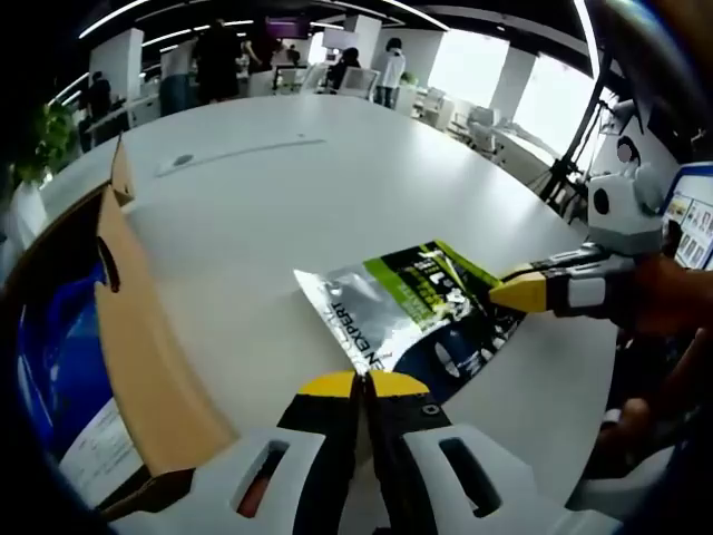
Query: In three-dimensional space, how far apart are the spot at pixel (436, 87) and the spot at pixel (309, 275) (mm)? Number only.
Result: 5674
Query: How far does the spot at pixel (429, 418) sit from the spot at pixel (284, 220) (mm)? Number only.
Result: 195
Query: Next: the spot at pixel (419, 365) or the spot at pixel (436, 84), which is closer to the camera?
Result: spot at pixel (419, 365)
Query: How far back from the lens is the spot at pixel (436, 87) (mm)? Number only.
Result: 3906
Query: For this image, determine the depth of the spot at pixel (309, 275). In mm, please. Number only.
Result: 160
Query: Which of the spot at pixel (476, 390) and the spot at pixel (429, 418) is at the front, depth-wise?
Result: spot at pixel (429, 418)
